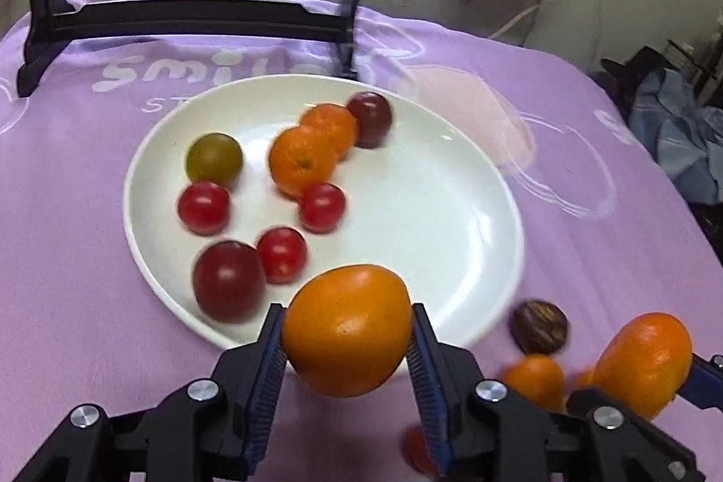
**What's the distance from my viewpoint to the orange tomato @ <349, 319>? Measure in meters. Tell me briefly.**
The orange tomato @ <349, 319> lies at roughly 0.098 m from the camera.

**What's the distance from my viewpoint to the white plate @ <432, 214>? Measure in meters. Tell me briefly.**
The white plate @ <432, 214> lies at roughly 0.284 m from the camera.

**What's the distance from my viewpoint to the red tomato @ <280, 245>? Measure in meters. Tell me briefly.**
The red tomato @ <280, 245> lies at roughly 0.207 m from the camera.

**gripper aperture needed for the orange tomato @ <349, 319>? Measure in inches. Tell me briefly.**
The width of the orange tomato @ <349, 319> is 1.4 in.

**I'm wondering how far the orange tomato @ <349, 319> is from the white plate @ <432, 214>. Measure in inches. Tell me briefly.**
A string stretched from the white plate @ <432, 214> to the orange tomato @ <349, 319> would measure 7.8 in.

